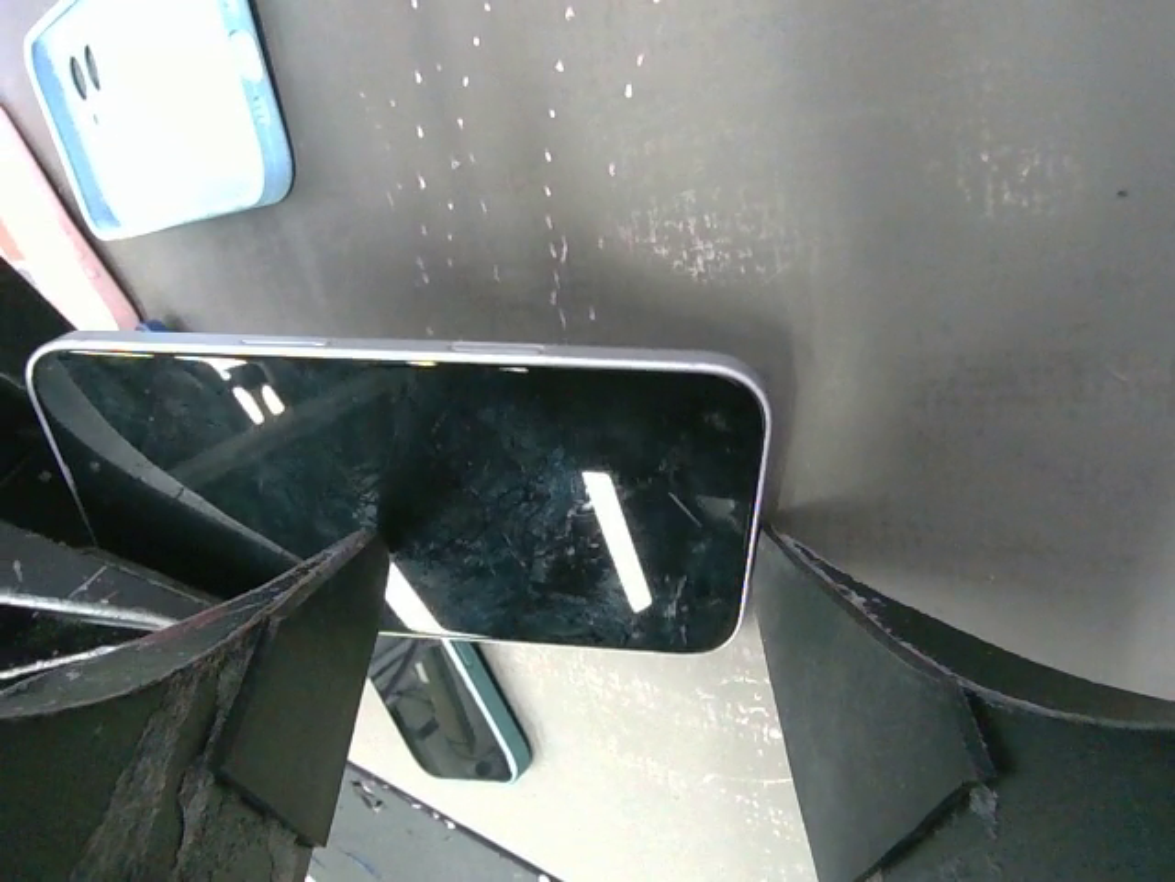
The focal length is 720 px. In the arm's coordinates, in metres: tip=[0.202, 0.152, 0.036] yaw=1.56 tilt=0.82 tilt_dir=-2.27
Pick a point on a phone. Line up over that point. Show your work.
Phone: at (553, 495)
Spot straight below the gripper: (569, 544)
Offset right in the image ≈ 0.001 m
Offset up in the image ≈ 0.014 m
Image right, in the arm's axes = (cos(yaw), sin(yaw)) = (cos(1.56), sin(1.56)) = (0.011, 1.000)
Image up, in the arm's axes = (-sin(yaw), cos(yaw)) = (-1.000, 0.011)
Move = offset right × image right + offset up × image up = 0.001 × (0.011, 1.000) + 0.014 × (-1.000, 0.011) = (-0.014, 0.001) m
Target = tip + move = (0.202, 0.152) + (-0.014, 0.001) = (0.188, 0.153) m
Length of the move = √((-0.014)² + 0.001²) = 0.014 m
Lined up already (within 0.02 m)? 0.014 < 0.02, so yes
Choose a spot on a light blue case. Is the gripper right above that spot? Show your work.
Light blue case: at (156, 100)
Spot straight below the gripper: (569, 544)
Offset right in the image ≈ -0.203 m
Offset up in the image ≈ 0.091 m
Image right, in the arm's axes = (cos(yaw), sin(yaw)) = (cos(1.56), sin(1.56)) = (0.011, 1.000)
Image up, in the arm's axes = (-sin(yaw), cos(yaw)) = (-1.000, 0.011)
Move = offset right × image right + offset up × image up = -0.203 × (0.011, 1.000) + 0.091 × (-1.000, 0.011) = (-0.093, -0.202) m
Target = tip + move = (0.202, 0.152) + (-0.093, -0.202) = (0.109, -0.050) m
Length of the move = √((-0.093)² + (-0.202)²) = 0.222 m
Lined up (within 0.02 m)? 0.222 ≥ 0.02, so no
